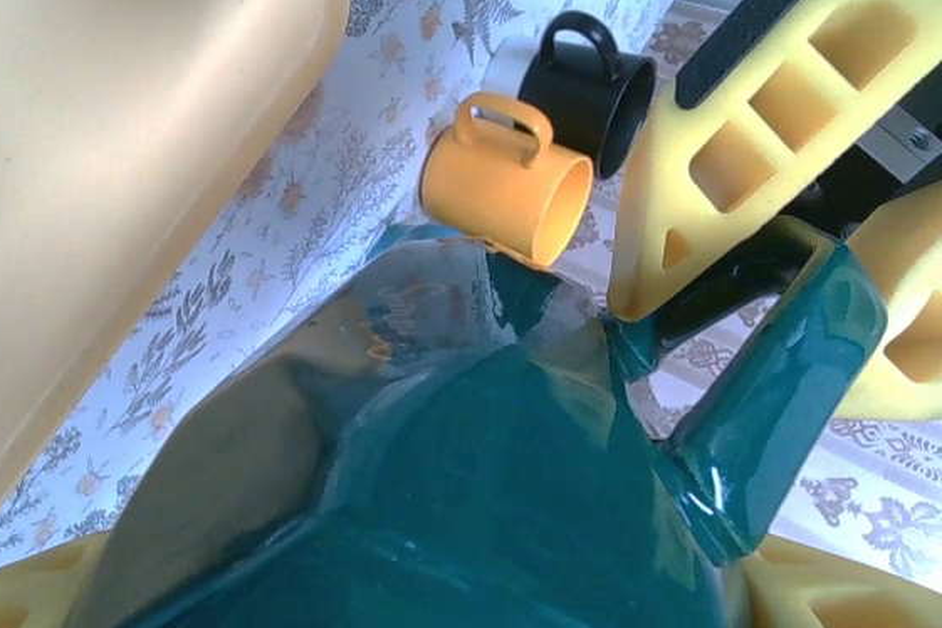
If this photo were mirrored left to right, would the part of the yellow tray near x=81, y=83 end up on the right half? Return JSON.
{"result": "yes"}
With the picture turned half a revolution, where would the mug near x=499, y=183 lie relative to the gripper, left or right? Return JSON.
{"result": "left"}
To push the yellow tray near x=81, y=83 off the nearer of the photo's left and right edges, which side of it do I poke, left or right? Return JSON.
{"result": "right"}
